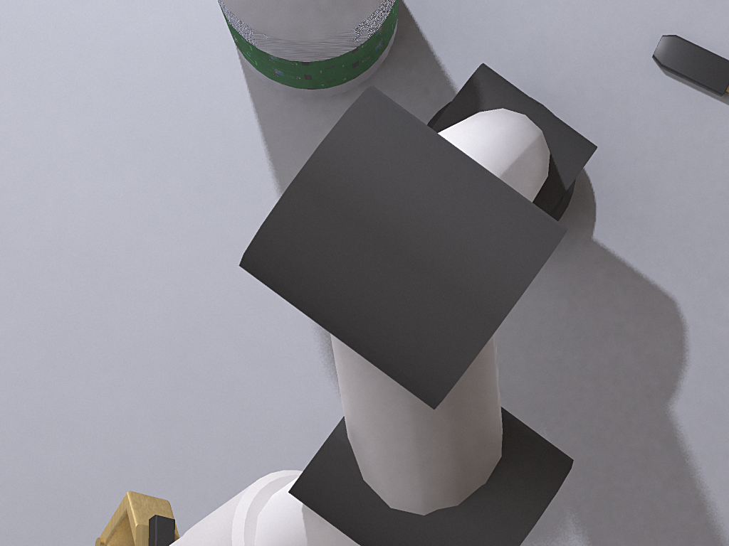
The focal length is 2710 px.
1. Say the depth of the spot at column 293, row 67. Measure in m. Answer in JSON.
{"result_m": 1.29}
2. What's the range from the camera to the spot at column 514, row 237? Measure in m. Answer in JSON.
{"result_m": 0.74}
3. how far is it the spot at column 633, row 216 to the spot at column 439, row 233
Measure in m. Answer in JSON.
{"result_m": 0.69}
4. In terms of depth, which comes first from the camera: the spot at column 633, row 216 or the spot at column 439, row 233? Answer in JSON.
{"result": "spot at column 439, row 233"}
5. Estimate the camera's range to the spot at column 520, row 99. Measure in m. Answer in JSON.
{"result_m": 1.30}
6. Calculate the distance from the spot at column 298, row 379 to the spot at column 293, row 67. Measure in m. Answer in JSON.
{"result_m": 0.20}
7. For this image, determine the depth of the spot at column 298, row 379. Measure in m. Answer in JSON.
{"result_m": 1.41}
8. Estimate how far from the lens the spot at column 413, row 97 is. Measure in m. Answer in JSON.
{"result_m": 1.42}
